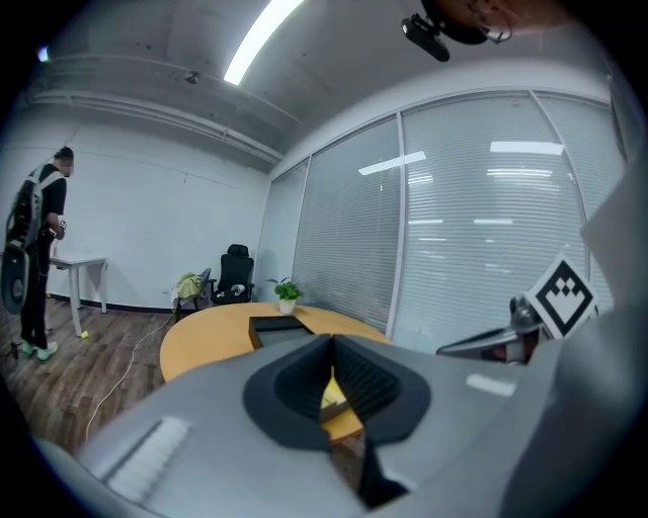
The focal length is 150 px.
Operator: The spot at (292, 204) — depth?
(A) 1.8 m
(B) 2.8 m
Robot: A
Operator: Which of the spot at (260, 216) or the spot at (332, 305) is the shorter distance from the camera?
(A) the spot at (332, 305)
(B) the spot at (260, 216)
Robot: A
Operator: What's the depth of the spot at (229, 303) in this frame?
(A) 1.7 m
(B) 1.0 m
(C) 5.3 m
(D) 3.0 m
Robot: A
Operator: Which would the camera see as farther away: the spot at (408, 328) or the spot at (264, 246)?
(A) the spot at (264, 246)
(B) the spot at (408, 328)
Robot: A
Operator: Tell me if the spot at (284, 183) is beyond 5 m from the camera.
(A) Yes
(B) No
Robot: B
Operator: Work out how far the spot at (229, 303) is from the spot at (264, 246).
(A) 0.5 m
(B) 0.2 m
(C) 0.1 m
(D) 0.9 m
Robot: D
